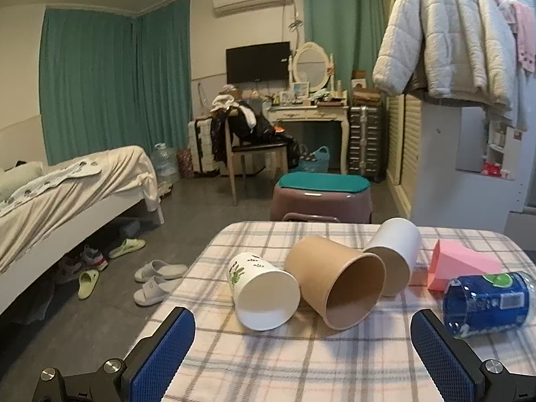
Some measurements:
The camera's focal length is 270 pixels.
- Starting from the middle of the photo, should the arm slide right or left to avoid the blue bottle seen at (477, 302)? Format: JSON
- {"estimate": "left"}
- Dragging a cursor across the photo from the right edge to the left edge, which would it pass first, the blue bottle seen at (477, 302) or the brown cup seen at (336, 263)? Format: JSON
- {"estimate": "the blue bottle"}
